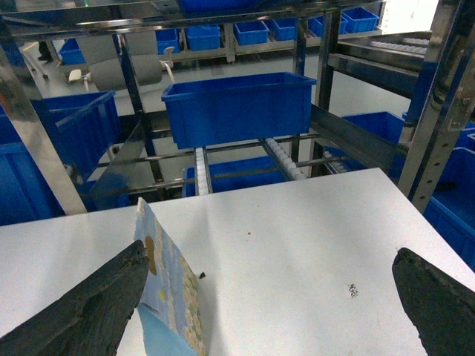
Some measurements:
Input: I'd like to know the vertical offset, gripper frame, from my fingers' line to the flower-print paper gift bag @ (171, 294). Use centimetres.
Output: 15.4 down
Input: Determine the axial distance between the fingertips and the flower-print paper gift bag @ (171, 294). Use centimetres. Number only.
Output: 10.7
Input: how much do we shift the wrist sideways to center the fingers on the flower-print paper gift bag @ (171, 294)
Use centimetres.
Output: 7.9 to the left
